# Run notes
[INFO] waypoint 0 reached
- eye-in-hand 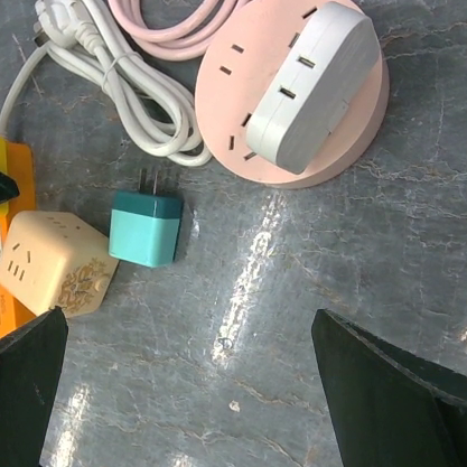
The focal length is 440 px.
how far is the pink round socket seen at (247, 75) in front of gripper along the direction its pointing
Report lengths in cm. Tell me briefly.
14.7 cm more.
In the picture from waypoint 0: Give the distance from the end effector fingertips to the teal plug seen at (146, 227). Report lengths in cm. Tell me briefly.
The teal plug seen at (146, 227) is 13.6 cm away.
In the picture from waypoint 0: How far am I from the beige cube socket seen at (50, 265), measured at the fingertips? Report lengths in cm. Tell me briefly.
That's about 15.5 cm.
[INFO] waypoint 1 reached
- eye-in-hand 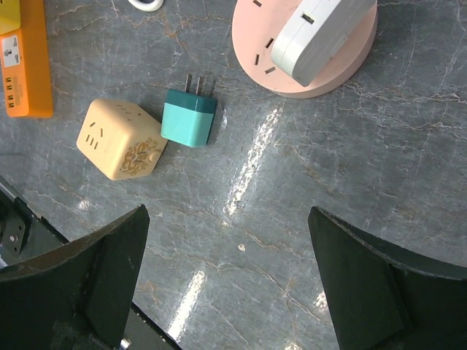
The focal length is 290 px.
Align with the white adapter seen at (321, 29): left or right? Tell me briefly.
I'd say right.
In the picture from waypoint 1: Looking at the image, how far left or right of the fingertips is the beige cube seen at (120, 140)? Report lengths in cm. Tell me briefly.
Best guess: 9.3 cm to the left.
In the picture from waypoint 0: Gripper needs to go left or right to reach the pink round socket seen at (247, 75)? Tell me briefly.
Going by the photo, right.
